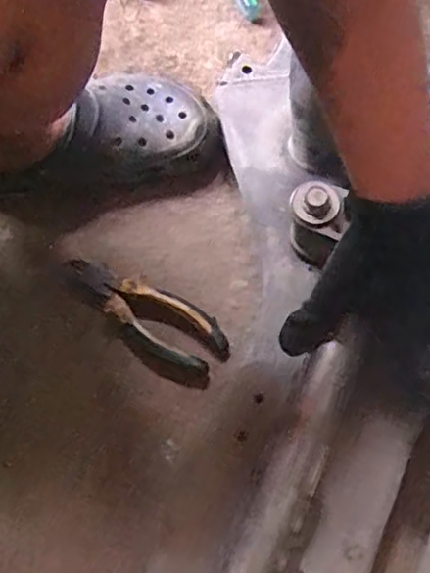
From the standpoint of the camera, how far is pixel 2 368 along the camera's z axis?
0.58 m

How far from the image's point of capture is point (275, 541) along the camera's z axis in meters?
0.41

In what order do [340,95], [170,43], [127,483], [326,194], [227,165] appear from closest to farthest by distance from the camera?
[340,95] → [326,194] → [127,483] → [227,165] → [170,43]

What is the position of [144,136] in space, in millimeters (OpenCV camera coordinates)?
(-65, -139, 588)

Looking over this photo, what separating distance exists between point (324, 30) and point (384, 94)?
0.152 feet

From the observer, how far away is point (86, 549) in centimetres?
53.3

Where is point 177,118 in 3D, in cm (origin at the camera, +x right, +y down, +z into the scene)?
(-3.5, -15.8, 59.2)

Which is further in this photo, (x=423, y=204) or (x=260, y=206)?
(x=260, y=206)

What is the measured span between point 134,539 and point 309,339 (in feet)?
0.74

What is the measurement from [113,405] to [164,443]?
0.06 metres

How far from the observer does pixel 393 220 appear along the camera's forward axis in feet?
1.48

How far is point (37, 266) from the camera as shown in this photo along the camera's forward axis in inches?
23.67

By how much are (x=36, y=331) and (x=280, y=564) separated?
29.5cm

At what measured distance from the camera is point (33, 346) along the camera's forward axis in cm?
58.1

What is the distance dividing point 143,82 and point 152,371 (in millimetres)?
276

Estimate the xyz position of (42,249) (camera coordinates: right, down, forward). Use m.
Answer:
(-0.161, -0.036, 0.609)

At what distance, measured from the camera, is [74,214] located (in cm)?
61.0

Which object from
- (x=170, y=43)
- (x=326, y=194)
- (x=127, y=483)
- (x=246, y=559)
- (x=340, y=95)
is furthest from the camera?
(x=170, y=43)

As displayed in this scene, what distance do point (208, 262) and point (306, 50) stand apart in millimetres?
301

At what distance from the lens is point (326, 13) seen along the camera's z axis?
0.29 meters

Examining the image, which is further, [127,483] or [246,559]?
[127,483]

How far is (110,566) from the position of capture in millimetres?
526

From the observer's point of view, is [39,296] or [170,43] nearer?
[39,296]
